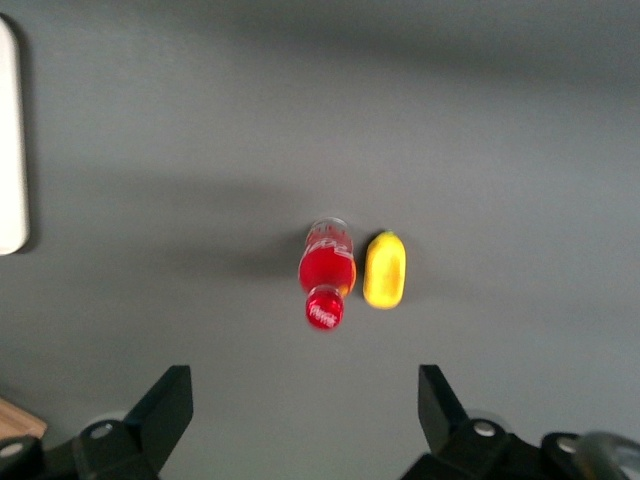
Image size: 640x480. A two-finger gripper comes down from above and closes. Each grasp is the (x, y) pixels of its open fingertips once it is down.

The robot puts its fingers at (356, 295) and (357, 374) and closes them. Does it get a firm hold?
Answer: No

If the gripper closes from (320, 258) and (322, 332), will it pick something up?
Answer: Yes

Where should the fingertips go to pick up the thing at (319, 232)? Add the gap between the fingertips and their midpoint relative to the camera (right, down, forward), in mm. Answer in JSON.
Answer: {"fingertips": [[293, 283], [358, 289]], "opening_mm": 51, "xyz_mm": [1, 36, 300]}

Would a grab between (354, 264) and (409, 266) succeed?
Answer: No

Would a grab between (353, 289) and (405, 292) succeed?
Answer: Yes

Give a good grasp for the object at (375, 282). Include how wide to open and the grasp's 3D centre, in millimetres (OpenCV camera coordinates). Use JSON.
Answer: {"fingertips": [[354, 294], [413, 244]], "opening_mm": 88, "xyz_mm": [67, 33, 436]}

